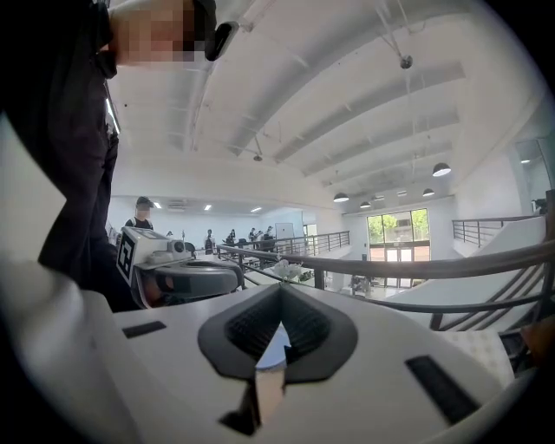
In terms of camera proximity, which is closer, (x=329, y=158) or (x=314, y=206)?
(x=329, y=158)

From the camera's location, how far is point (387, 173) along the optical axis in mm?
4527

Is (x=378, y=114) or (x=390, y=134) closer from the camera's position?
(x=378, y=114)

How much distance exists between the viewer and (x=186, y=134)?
6.776ft

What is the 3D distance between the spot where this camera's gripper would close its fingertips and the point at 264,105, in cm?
311.9

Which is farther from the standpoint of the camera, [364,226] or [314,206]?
[364,226]

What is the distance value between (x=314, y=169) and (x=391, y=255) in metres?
6.399

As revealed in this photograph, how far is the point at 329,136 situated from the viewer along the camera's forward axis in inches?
124.63

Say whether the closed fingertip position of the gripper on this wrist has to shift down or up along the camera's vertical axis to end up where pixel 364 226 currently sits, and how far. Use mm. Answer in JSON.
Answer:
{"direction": "down", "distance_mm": 307}

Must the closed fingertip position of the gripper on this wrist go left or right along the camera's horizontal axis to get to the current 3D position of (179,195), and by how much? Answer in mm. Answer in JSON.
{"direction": "left", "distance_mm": 2424}

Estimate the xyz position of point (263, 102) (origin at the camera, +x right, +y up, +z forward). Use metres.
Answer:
(-0.331, 2.324, 2.061)

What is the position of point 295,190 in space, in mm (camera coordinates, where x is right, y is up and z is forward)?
(584, 1150, 4905)

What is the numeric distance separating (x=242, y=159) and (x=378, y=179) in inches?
230.15

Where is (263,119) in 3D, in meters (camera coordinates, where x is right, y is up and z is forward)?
(-0.358, 2.159, 2.376)

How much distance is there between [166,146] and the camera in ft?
7.864

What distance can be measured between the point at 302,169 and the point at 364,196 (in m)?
3.692

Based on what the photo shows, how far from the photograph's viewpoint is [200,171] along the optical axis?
3.010 metres

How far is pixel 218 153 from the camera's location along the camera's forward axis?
3185 millimetres

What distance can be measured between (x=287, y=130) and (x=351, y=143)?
2.063m

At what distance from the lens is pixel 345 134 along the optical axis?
304.2cm

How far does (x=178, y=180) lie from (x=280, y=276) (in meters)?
3.465

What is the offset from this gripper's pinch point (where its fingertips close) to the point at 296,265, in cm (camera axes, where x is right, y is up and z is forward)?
(9.6, -19.7, 58.9)

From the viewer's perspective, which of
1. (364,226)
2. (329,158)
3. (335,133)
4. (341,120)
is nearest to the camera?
(341,120)

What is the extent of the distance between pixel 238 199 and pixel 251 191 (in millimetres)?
479

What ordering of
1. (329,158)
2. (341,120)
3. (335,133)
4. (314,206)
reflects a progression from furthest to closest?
(314,206) > (329,158) > (335,133) > (341,120)

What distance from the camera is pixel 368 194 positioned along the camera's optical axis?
584.7 centimetres

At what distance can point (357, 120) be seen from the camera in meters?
2.494
